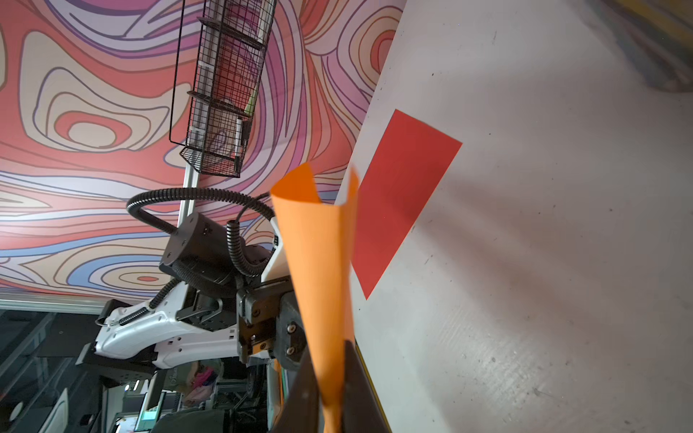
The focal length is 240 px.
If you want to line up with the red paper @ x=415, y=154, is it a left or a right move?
right
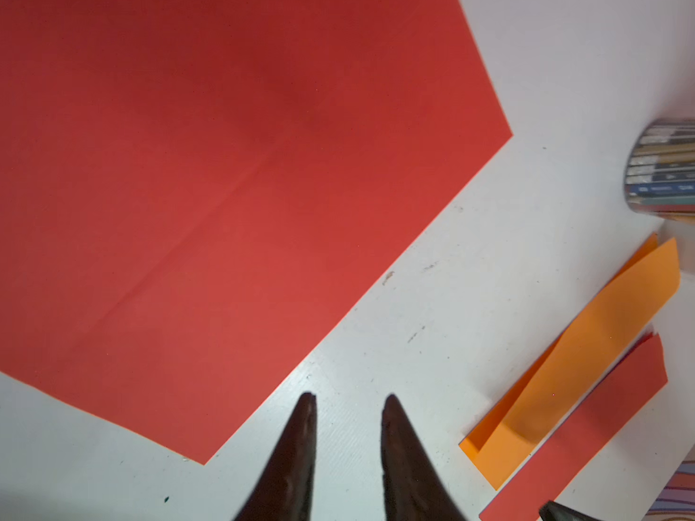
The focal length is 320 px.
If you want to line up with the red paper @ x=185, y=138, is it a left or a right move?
left
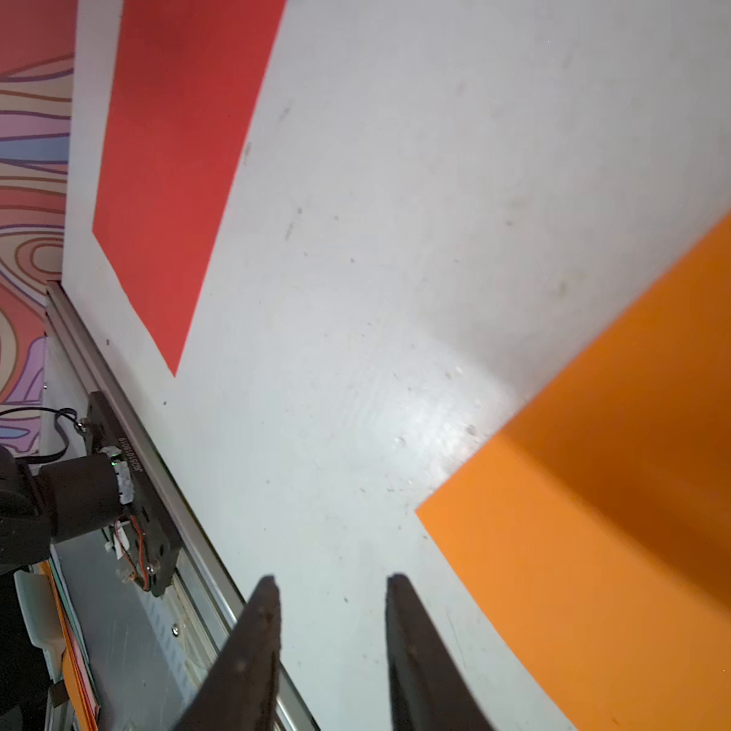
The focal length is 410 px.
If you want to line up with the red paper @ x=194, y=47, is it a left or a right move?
left
